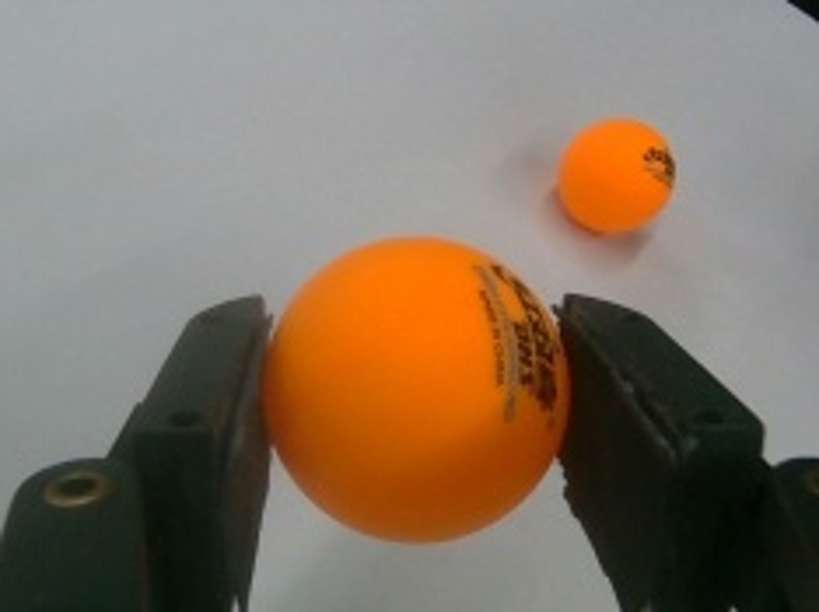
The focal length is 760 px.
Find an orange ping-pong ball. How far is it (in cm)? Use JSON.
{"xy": [414, 386], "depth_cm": 7.4}
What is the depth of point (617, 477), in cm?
7.8
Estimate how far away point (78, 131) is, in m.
0.25
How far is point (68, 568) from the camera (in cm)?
5.8
